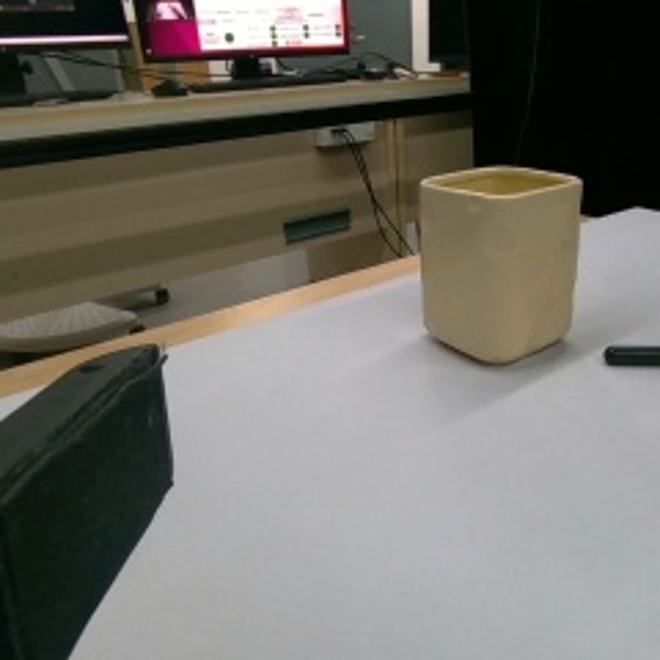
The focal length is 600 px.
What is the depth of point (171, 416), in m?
0.35
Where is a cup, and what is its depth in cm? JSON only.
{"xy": [499, 213], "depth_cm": 33.3}
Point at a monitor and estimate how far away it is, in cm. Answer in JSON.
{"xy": [193, 31], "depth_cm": 166.7}
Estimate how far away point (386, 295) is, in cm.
50.7
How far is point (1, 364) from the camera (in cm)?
180.5
